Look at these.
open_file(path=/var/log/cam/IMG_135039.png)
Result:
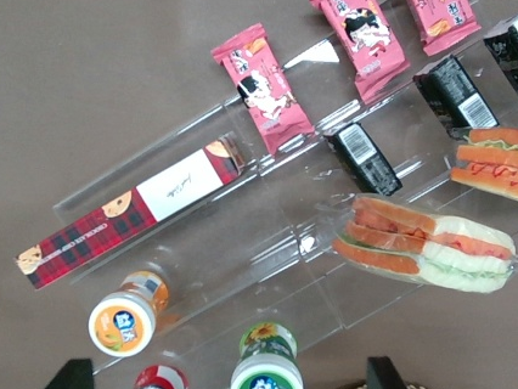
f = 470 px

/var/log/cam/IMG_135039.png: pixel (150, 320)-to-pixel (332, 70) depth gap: 0.128 m
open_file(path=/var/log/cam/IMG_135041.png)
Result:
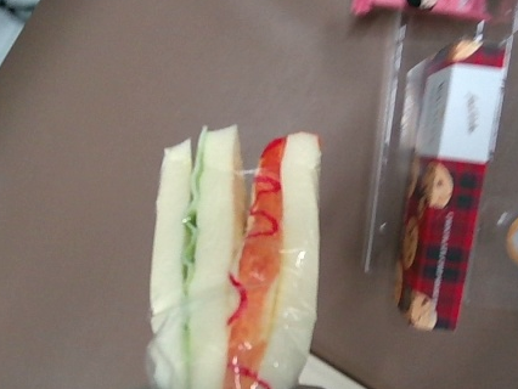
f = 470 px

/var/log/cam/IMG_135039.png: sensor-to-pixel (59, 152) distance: 0.558 m
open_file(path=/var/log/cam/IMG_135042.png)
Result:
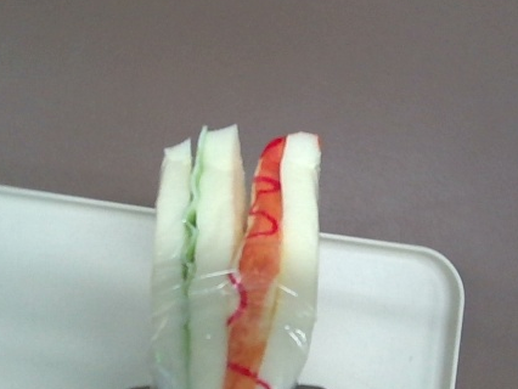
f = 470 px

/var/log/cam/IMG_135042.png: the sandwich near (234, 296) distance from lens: 0.118 m
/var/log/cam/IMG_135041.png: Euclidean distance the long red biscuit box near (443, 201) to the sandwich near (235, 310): 0.305 m
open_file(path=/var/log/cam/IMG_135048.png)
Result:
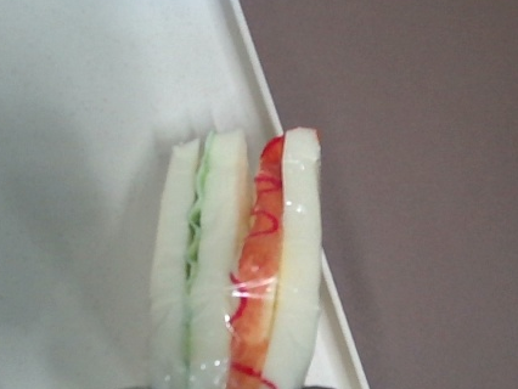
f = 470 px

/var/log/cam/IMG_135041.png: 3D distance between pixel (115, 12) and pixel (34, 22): 0.097 m
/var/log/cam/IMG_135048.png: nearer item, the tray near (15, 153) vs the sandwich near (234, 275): The sandwich
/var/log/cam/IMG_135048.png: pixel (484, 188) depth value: 0.229 m
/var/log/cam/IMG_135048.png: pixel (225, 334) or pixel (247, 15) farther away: Pixel (247, 15)
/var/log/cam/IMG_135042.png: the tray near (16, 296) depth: 0.324 m
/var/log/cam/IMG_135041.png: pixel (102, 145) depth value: 0.531 m
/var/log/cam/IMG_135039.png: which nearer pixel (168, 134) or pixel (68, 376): Pixel (68, 376)
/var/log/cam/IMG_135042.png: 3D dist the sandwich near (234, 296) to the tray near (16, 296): 0.266 m
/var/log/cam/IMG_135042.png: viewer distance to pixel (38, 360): 0.320 m
